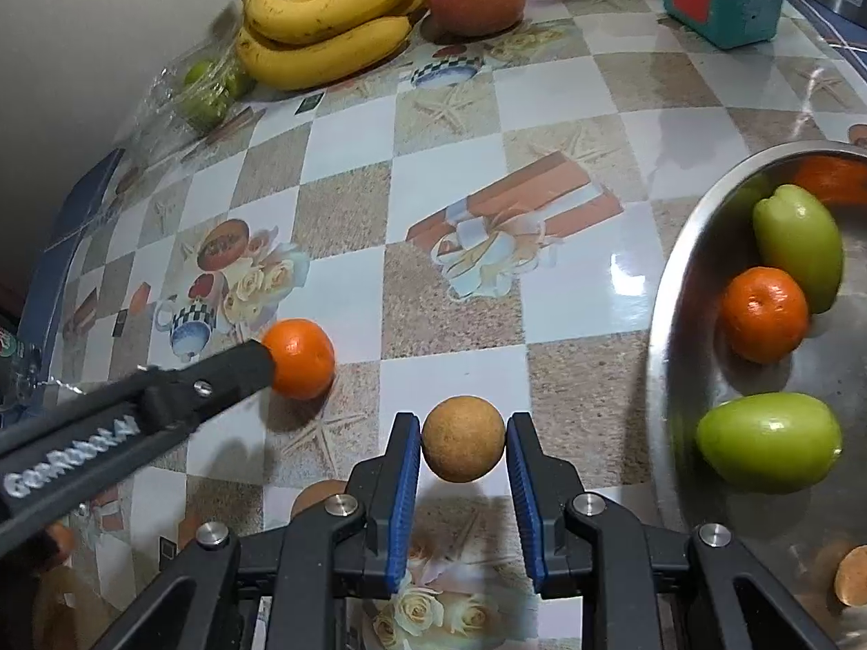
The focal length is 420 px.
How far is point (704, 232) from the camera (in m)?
0.137
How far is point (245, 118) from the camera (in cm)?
32.6
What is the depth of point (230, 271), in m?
0.249
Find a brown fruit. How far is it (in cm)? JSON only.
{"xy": [461, 438], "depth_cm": 11.6}
